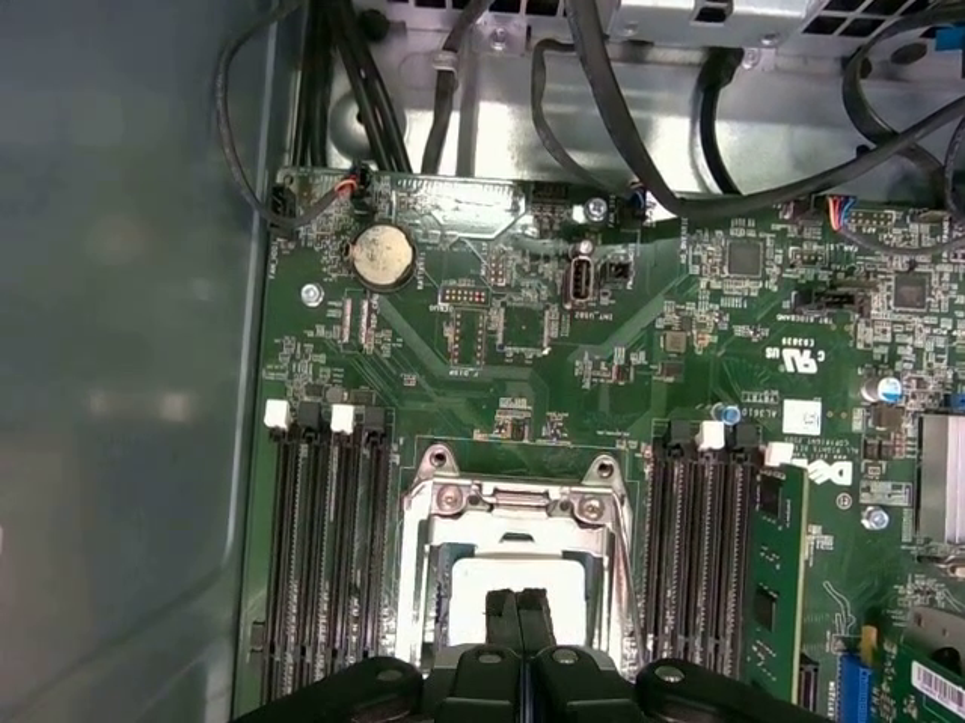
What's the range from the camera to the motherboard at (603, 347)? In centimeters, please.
Around 20.3 cm.

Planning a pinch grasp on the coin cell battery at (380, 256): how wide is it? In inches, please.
I'd say 0.9 in.

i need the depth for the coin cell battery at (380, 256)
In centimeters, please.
It's about 19.7 cm away.

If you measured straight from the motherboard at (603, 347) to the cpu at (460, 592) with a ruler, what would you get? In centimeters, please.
~9.3 cm

